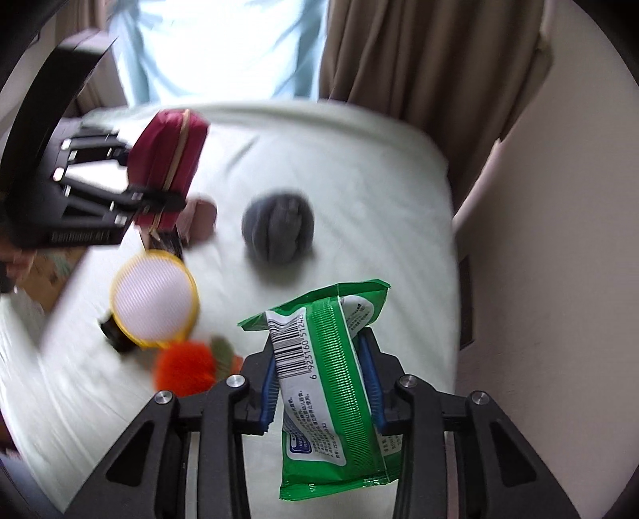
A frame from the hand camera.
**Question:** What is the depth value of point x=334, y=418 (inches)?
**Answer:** 3.1 in

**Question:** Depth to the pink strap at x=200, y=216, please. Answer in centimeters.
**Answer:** 27.9 cm

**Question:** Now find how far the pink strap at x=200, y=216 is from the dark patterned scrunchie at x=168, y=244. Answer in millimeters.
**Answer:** 57 mm

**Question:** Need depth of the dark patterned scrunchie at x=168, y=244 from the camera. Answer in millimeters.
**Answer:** 244 mm

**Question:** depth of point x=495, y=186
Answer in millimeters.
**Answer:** 462 mm

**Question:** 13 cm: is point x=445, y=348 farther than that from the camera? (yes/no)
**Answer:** yes

